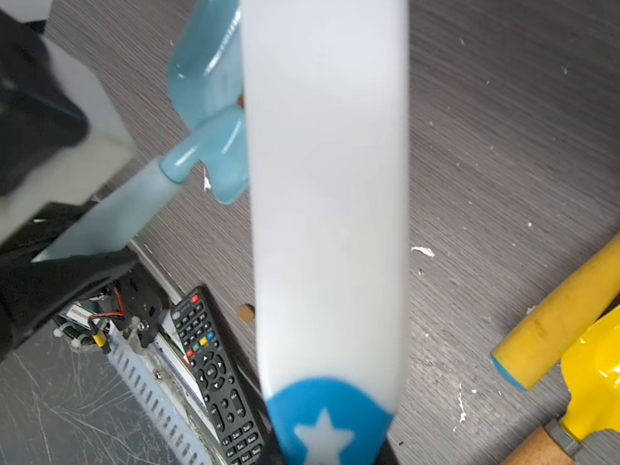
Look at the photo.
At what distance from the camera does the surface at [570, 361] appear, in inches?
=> 7.9 inches
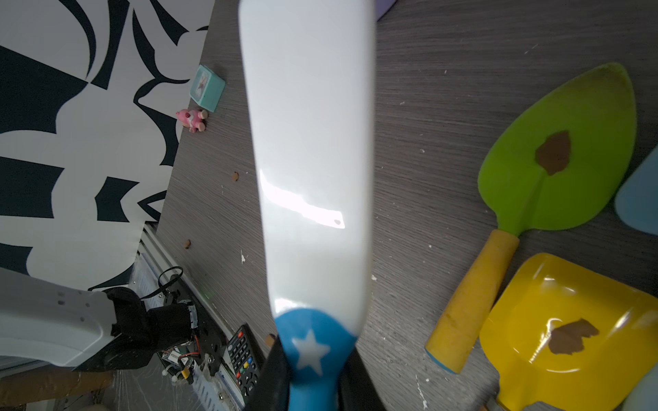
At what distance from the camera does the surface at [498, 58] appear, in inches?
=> 7.4 inches
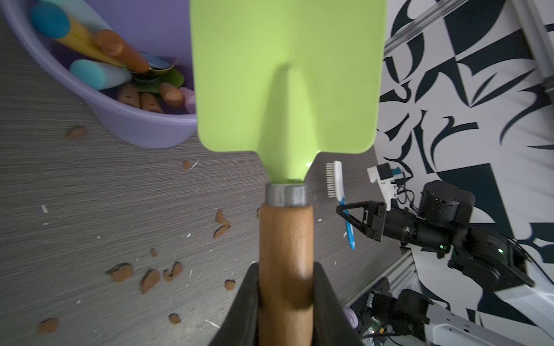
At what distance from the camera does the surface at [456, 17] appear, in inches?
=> 23.2 inches
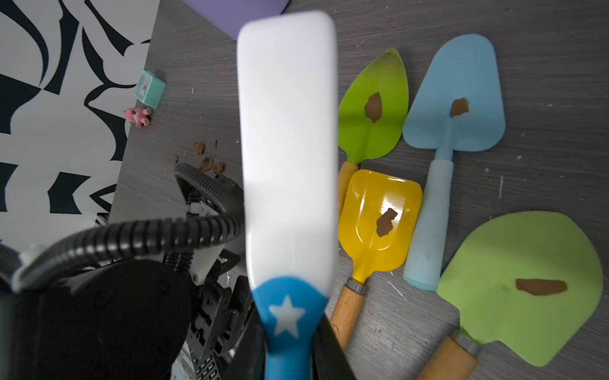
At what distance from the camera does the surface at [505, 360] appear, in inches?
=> 6.9 inches
